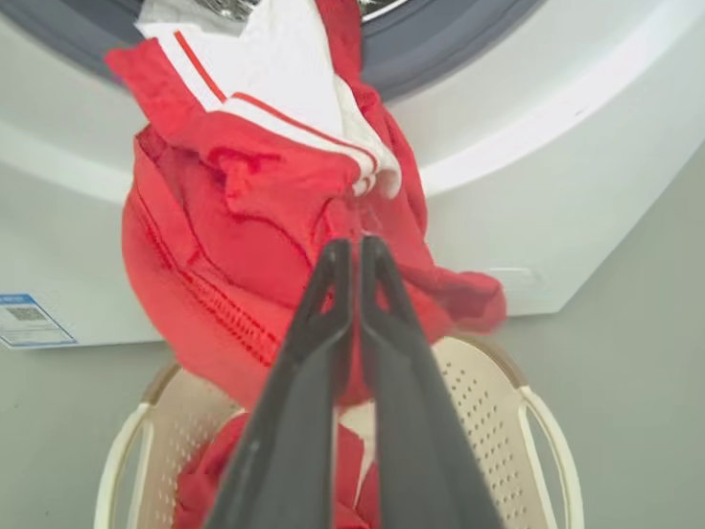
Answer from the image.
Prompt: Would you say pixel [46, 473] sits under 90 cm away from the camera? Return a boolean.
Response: True

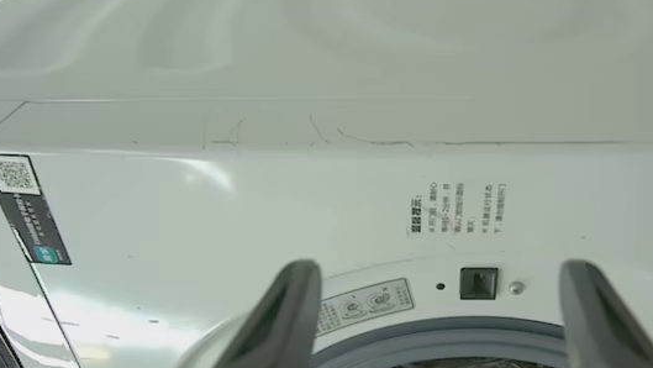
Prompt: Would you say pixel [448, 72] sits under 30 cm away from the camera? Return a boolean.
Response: False

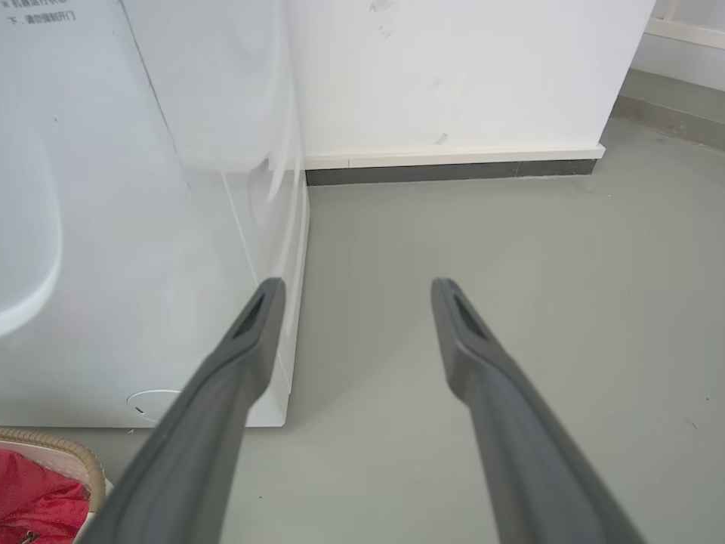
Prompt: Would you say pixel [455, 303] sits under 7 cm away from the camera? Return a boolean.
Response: False

